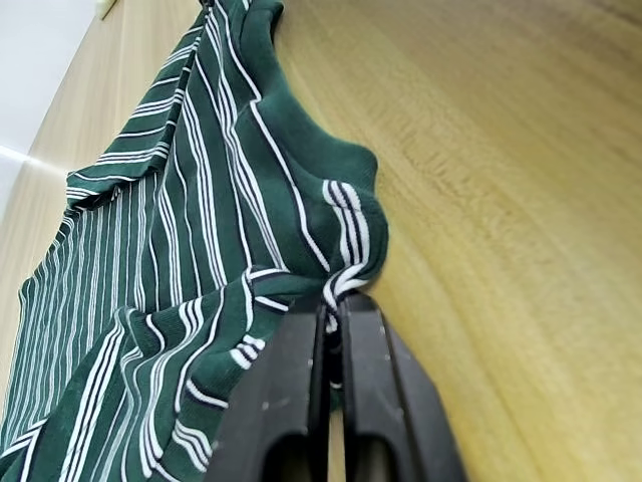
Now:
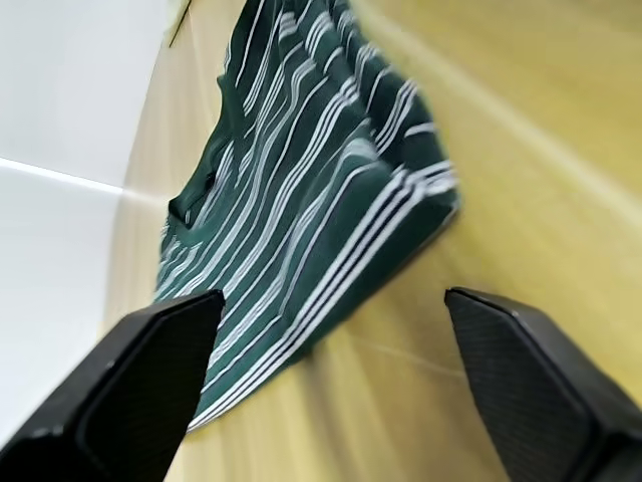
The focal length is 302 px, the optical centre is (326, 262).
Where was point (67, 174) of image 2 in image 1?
out of view
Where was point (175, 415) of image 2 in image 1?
on the gripper
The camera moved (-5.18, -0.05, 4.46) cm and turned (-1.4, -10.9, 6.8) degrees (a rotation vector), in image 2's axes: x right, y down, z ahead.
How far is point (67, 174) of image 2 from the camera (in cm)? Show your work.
Match in image 1: out of view, so can't triangulate
Estimated depth ≈ 81.6 cm
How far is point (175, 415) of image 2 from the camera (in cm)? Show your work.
Match in image 1: it moves with the camera, so can't triangulate
Estimated depth ≈ 7.1 cm
